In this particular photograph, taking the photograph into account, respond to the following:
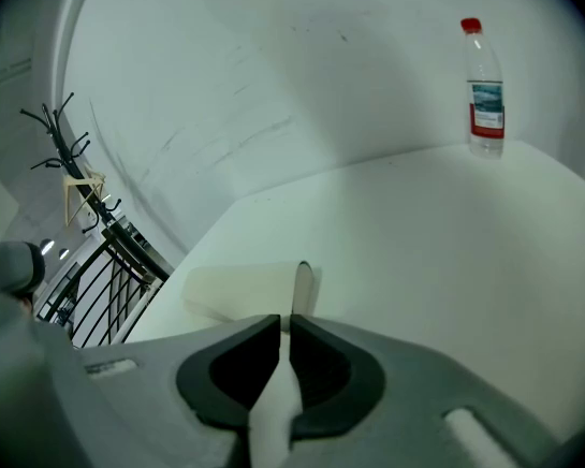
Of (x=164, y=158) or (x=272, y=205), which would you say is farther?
(x=164, y=158)

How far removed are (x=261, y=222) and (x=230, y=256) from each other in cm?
8.9

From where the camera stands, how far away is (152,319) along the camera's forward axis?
0.693 ft

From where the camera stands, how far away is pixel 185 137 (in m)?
0.409

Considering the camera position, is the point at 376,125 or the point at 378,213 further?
the point at 376,125

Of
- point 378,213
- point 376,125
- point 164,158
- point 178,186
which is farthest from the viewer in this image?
point 178,186

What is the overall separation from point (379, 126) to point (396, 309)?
0.344 m

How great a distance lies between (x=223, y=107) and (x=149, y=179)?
56.5 cm

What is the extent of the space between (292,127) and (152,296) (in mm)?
2952

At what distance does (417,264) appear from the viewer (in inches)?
5.16

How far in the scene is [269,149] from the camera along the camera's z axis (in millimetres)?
382

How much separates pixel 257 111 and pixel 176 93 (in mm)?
278

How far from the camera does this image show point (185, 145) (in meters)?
0.429

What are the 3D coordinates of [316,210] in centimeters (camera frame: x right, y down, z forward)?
(3.9, -3.8, 26.5)

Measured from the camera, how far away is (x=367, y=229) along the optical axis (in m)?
0.189

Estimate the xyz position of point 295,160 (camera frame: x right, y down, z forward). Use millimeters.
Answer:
(9, -183, 383)

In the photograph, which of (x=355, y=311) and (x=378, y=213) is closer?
(x=355, y=311)

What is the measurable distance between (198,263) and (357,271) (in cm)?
29.3

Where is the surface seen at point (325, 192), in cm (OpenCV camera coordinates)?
(6.3, -7.8, 29.7)

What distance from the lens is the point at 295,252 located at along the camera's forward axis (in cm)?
21.2

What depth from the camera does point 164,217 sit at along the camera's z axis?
0.751 metres

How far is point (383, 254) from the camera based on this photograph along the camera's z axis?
0.155 meters

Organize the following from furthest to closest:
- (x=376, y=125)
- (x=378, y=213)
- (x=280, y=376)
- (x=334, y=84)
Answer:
(x=376, y=125)
(x=334, y=84)
(x=378, y=213)
(x=280, y=376)
